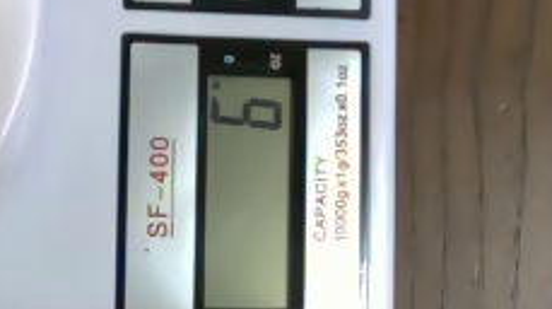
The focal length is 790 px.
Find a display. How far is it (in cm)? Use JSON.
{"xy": [247, 100], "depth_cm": 17.6}
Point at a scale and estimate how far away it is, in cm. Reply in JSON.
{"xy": [133, 216], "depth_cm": 17.4}
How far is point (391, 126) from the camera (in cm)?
17.7
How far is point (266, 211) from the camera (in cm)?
17.5
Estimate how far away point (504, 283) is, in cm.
18.8
